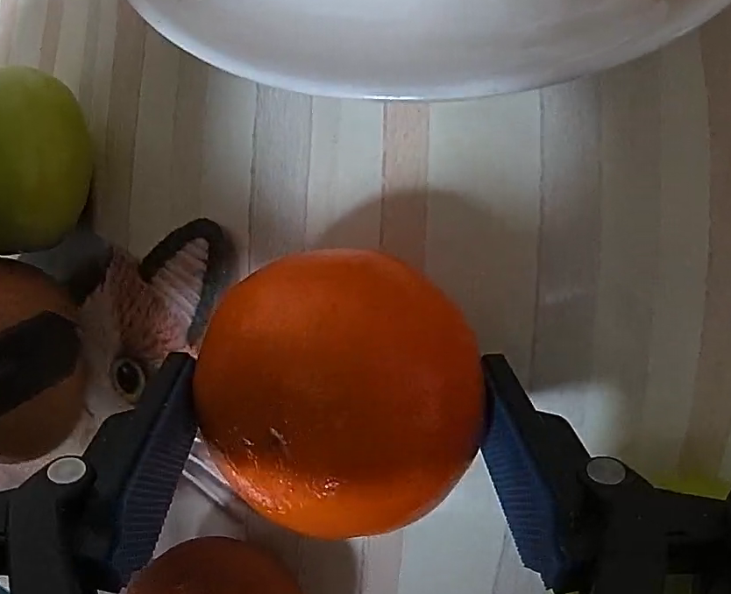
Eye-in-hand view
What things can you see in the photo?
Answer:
I can see an orange fruit, gripper fingers, a cat's face, a green rounded object, brownish-orange rounded objects, part of a white dish and a striped surface.
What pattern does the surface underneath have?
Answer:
It has stripes in light and darker wood-like tones.
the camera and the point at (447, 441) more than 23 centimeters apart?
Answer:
no
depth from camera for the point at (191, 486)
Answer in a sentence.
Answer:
It's 16.2 centimeters away.
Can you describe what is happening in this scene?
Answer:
A gripper with two dark fingers is holding a round orange fruit above a striped surface. Around it are other rounded objects, a cat's face partly hidden on the left, and the edge of a white dish at the top.
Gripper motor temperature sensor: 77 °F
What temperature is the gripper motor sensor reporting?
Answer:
The gripper motor sensor is reporting 77 °F.
